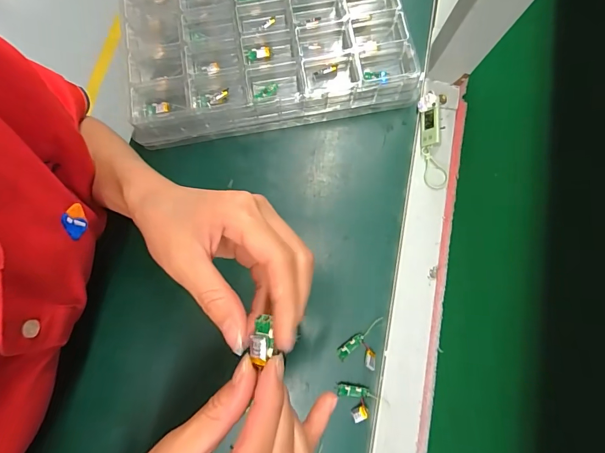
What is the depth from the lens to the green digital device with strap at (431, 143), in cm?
39.9
